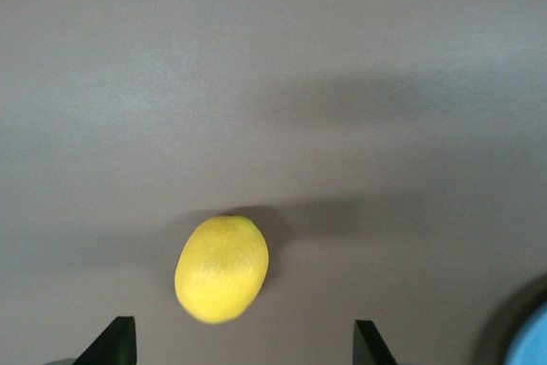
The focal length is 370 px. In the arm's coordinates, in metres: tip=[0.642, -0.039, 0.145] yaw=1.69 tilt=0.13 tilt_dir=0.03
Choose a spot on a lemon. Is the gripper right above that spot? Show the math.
Lemon: at (222, 268)
Where the gripper would land: (254, 263)
Gap right in the picture ~ -0.020 m
Gap up in the picture ~ -0.002 m
Picture right, in the arm's axes = (cos(yaw), sin(yaw)) = (cos(1.69), sin(1.69)) = (-0.119, 0.993)
Picture up, in the arm's axes = (-sin(yaw), cos(yaw)) = (-0.993, -0.119)
Move = gap right * picture right + gap up * picture up = -0.020 * (-0.119, 0.993) + (-0.002) * (-0.993, -0.119) = (0.004, -0.020) m
Target = tip + move = (0.642, -0.039) + (0.004, -0.020) = (0.646, -0.059) m
Length of the move = sqrt(0.004**2 + (-0.020)**2) = 0.02040 m
Lined up (within 0.02 m)? 0.02040 >= 0.02, so no
